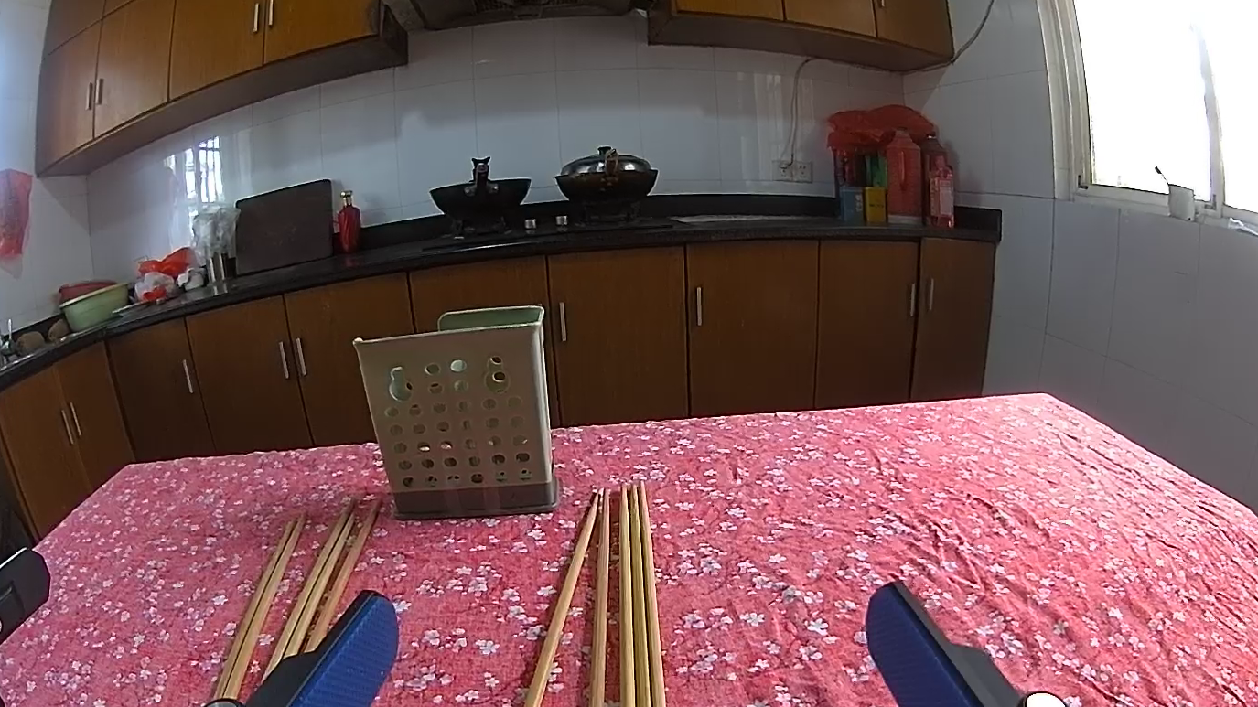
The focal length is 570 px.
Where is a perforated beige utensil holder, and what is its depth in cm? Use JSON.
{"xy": [458, 395], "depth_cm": 37.9}
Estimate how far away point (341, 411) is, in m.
1.494
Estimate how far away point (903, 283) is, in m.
1.644
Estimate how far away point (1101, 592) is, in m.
0.268
